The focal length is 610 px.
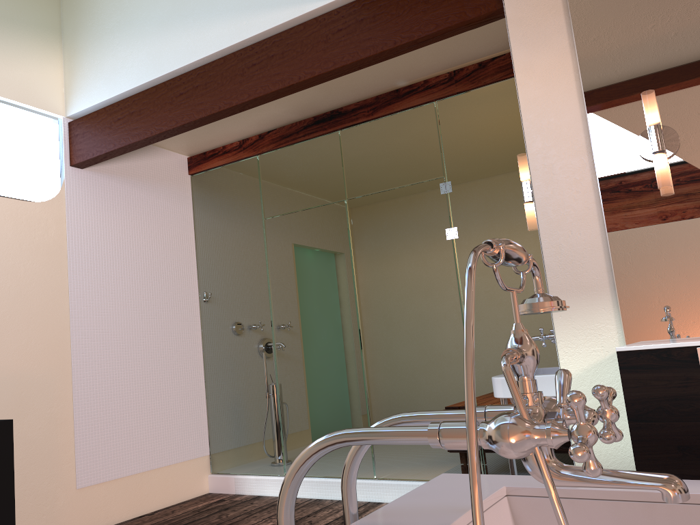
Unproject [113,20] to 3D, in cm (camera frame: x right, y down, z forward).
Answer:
(-143, -161, 367)

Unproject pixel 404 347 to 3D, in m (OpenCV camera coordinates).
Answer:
(0.33, 0.37, 3.65)

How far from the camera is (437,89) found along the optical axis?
366cm

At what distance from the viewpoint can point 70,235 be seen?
145 inches

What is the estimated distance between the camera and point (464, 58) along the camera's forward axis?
351cm

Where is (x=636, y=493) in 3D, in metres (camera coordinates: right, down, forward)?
(0.43, 0.31, 0.92)

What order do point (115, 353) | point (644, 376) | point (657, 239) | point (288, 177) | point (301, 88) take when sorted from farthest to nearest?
1. point (288, 177)
2. point (115, 353)
3. point (301, 88)
4. point (657, 239)
5. point (644, 376)

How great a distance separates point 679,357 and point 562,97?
3.56 feet

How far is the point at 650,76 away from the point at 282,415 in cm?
296

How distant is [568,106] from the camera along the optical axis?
224 cm

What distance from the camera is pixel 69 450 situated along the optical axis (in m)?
3.49

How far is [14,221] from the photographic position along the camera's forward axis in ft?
11.2

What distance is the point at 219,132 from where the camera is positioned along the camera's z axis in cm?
429

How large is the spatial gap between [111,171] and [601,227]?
3.18 m

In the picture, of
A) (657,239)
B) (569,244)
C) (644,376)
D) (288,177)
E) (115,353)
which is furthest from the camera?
(288,177)

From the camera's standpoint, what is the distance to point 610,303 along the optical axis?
6.90 ft

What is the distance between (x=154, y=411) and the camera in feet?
13.2

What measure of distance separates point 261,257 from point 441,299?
4.55 feet

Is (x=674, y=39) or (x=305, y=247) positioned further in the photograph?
(x=305, y=247)

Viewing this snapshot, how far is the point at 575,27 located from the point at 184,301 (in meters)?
3.16

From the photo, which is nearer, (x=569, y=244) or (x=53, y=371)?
(x=569, y=244)

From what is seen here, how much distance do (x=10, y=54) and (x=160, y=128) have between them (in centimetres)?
110

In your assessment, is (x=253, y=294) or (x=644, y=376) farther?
(x=253, y=294)
